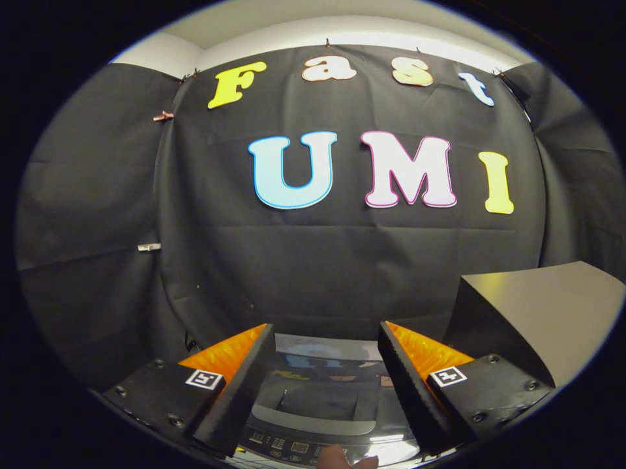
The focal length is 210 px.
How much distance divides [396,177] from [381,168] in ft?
0.204

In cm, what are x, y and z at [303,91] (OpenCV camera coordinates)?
(-5.1, -66.4, 67.5)

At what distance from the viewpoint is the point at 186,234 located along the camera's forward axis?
77.5cm

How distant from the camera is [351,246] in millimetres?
696

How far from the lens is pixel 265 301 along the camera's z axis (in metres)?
0.741

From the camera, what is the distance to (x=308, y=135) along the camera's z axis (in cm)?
68.7

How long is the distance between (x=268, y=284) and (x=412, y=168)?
0.694 meters

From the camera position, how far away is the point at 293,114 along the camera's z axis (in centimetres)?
68.7

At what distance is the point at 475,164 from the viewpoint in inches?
24.29

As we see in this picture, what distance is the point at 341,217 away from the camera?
0.694m

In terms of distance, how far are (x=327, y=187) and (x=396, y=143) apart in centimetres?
31.5

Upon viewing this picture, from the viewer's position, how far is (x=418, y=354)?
88 mm

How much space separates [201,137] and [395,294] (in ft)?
3.459

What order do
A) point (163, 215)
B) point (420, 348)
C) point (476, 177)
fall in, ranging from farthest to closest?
1. point (163, 215)
2. point (476, 177)
3. point (420, 348)

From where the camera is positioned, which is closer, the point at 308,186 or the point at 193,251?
the point at 308,186

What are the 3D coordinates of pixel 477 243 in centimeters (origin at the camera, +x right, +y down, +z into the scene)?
(62.1, 3.1, 63.5)

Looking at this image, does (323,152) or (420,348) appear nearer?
(420,348)

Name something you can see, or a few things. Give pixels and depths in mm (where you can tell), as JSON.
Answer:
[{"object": "black cloth wall", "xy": [309, 260], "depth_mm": 714}, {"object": "washing machine", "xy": [323, 397]}, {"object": "control panel", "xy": [289, 446]}]
